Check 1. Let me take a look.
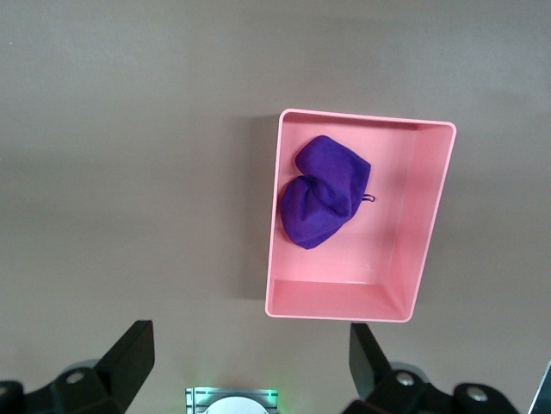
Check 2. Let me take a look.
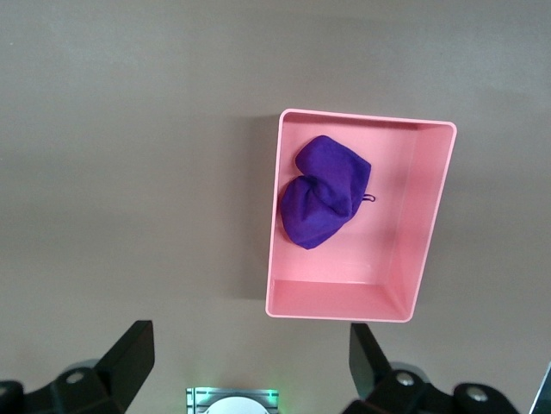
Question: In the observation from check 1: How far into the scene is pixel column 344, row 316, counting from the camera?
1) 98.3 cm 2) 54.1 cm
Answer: 2

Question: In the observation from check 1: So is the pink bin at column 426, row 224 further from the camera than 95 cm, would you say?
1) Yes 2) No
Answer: 2

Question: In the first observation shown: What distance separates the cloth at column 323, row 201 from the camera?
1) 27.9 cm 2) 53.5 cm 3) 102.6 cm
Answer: 2

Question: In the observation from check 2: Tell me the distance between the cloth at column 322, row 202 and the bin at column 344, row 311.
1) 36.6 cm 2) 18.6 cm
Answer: 2

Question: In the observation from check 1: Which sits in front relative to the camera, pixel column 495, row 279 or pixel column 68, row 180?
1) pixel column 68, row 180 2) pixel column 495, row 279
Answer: 1

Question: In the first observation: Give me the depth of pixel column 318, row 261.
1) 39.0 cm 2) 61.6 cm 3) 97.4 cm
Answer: 2

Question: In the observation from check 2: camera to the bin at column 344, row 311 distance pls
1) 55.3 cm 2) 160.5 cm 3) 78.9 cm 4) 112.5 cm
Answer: 1

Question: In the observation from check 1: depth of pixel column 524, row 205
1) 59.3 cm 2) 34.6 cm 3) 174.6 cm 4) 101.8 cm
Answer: 1

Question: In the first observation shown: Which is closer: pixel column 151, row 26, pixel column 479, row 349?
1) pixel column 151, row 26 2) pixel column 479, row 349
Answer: 1

